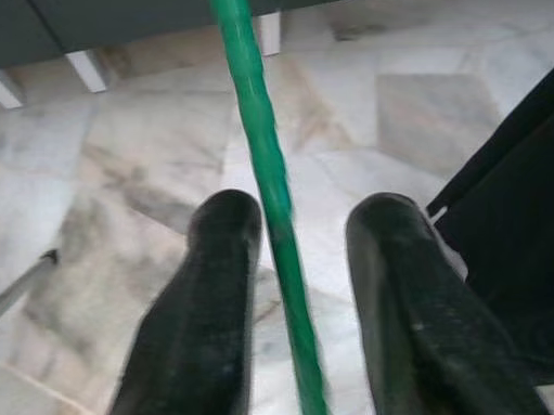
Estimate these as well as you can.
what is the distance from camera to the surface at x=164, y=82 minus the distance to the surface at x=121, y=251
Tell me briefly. 12.1 centimeters behind.
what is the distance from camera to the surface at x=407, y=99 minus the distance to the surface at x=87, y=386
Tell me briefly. 19.1 centimeters behind.
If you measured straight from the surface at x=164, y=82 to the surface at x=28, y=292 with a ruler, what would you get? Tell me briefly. Somewhere around 48.4 centimeters.
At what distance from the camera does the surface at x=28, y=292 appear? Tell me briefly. The camera is 76.5 centimeters from the surface at x=28, y=292.
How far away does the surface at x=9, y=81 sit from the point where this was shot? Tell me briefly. The depth is 85.0 centimeters.
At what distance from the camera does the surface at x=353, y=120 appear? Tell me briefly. Roughly 86.8 centimeters from the viewpoint.
